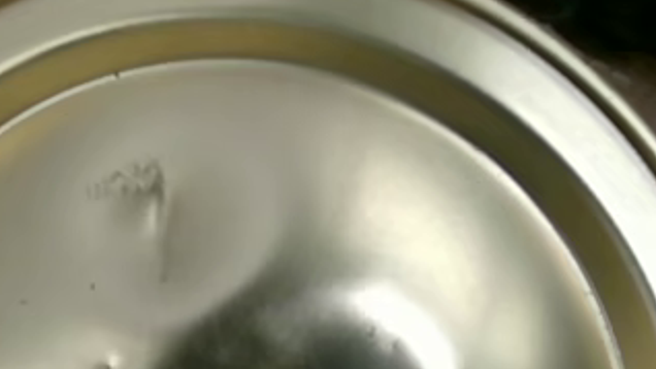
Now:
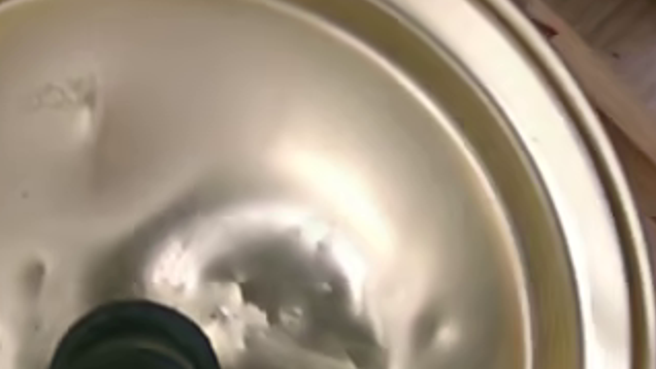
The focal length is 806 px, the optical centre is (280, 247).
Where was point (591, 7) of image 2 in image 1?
hidden
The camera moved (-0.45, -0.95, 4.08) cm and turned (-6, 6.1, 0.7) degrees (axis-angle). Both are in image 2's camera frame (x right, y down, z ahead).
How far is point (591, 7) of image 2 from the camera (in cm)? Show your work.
Match in image 1: hidden, so can't triangulate
Depth ≈ 19.7 cm
